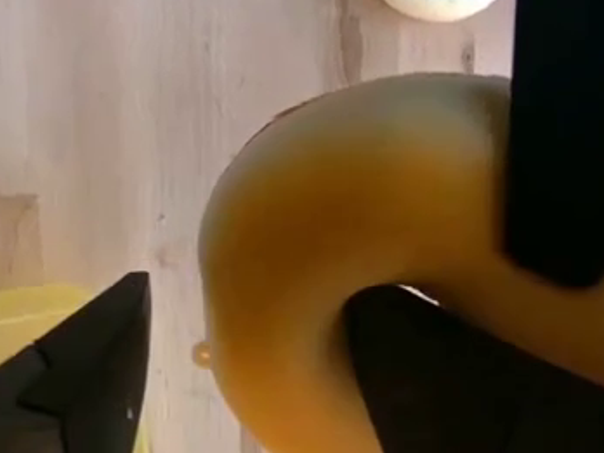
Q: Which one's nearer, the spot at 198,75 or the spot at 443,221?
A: The spot at 443,221
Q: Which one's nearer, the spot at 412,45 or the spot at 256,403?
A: The spot at 256,403
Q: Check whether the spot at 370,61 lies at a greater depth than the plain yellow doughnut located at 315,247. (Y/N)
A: Y
